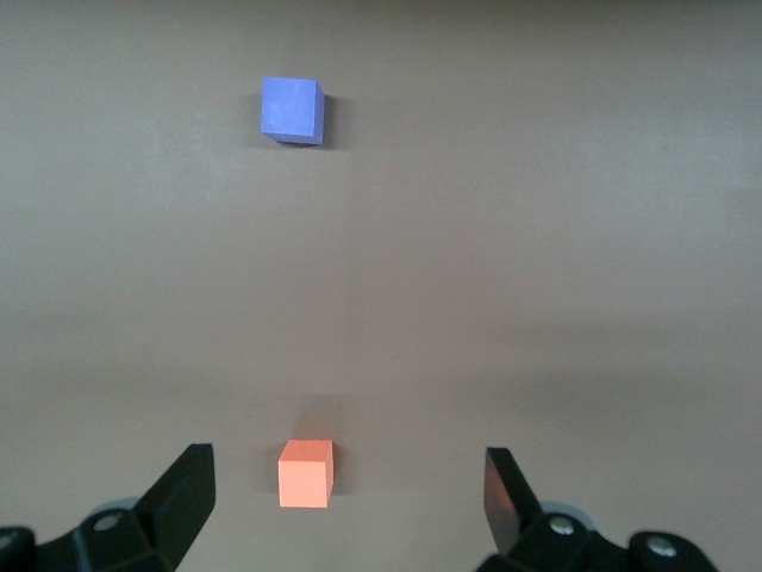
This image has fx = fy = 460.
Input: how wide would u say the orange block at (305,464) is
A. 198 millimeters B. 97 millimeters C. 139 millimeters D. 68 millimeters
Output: D
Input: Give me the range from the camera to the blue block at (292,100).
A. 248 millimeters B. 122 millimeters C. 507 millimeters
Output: C
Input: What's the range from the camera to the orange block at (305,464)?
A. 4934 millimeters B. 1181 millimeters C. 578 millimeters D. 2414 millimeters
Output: C
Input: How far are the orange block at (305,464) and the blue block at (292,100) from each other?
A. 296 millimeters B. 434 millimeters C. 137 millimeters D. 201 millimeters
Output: B
